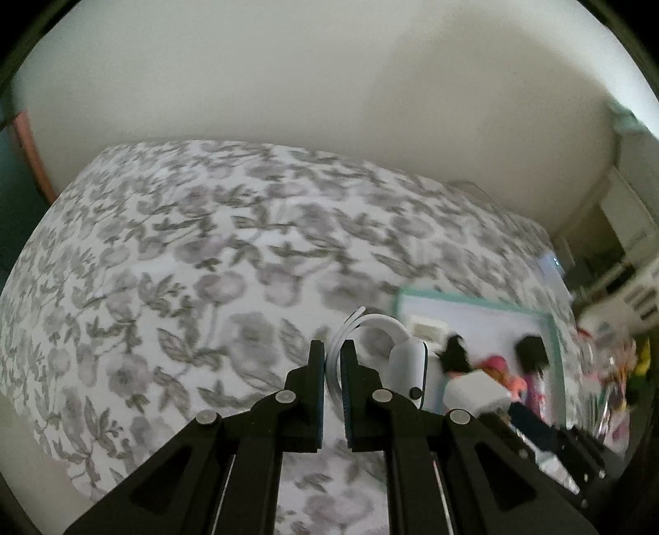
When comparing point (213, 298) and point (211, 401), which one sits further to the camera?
point (213, 298)

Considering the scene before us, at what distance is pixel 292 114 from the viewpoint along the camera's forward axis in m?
0.426

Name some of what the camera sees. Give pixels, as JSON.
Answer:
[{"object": "white silicone band", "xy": [387, 350]}]

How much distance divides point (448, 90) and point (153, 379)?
2.059 feet

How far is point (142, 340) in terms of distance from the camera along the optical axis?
0.240 meters

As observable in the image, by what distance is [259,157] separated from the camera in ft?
1.421

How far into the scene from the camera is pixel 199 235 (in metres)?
0.326

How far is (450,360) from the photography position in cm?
24.9

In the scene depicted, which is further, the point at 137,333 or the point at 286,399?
the point at 137,333

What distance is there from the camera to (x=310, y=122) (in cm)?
43.4

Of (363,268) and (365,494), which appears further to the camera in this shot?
(363,268)

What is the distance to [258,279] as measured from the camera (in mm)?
301

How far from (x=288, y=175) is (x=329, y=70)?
8.77 inches

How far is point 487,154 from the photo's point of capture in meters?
0.403

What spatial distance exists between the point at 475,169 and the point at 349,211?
321 mm

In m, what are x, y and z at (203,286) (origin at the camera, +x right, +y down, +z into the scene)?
(-0.154, 0.005, 0.287)

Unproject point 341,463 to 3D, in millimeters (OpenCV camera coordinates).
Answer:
(13, 181, 206)

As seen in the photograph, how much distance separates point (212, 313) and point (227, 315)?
1.9 cm
